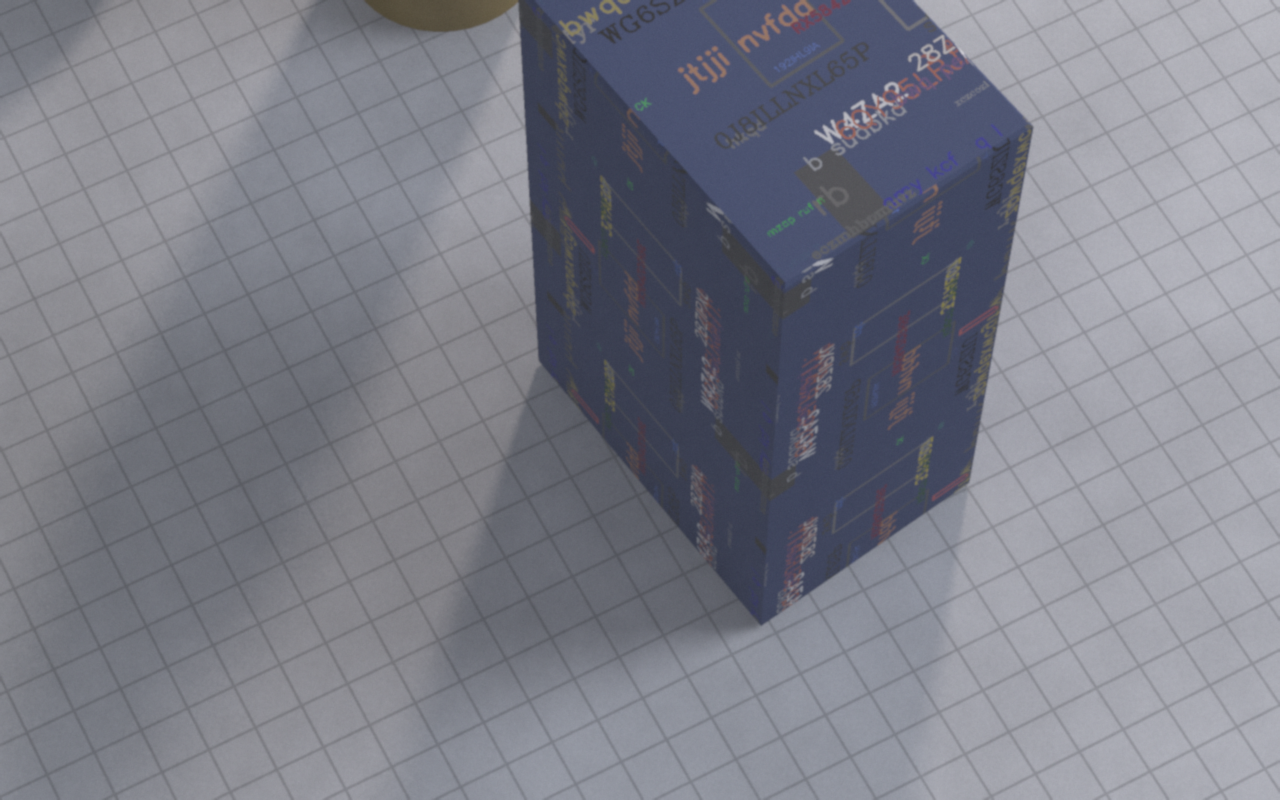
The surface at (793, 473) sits 29.3 inches from the camera.
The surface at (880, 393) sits 29.2 inches from the camera.
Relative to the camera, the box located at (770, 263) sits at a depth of 26.4 inches.
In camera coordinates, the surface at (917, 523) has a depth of 32.3 inches.
